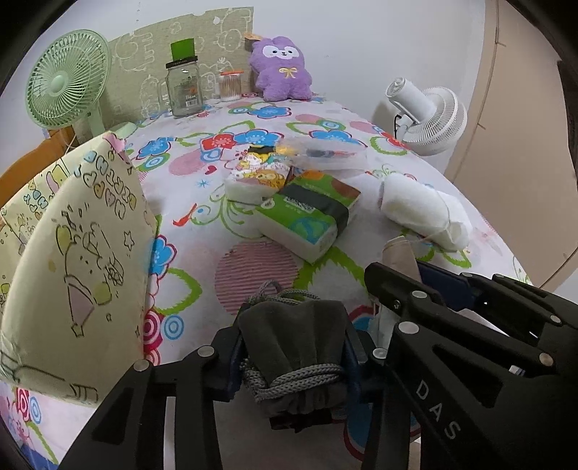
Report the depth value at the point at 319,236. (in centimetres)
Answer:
About 14 centimetres.
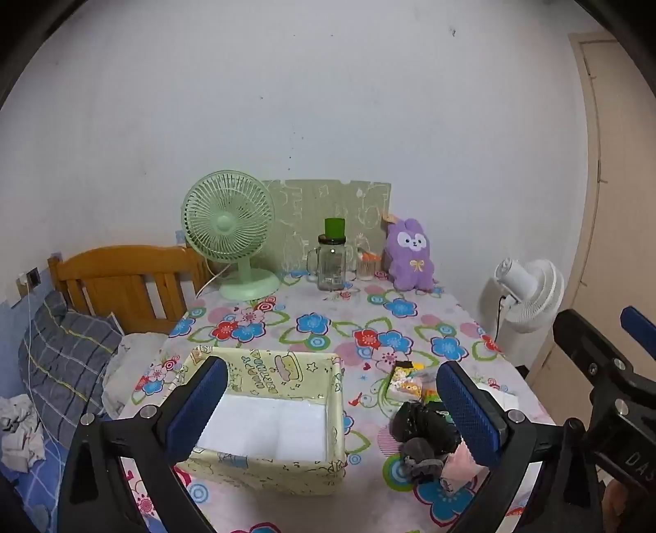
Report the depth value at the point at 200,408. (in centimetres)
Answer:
About 8 centimetres.
